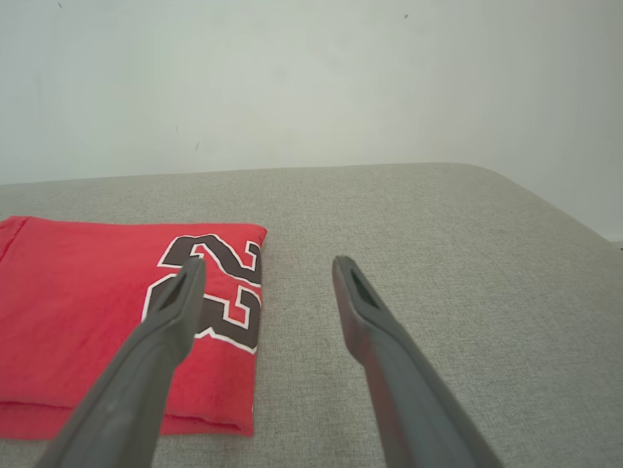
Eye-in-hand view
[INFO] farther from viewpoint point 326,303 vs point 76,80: point 76,80
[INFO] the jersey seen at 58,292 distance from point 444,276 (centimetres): 28
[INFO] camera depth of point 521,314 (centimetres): 23
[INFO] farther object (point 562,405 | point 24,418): point 562,405
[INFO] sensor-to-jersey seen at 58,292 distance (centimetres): 18
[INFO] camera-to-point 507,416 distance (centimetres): 17
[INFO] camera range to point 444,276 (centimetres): 26
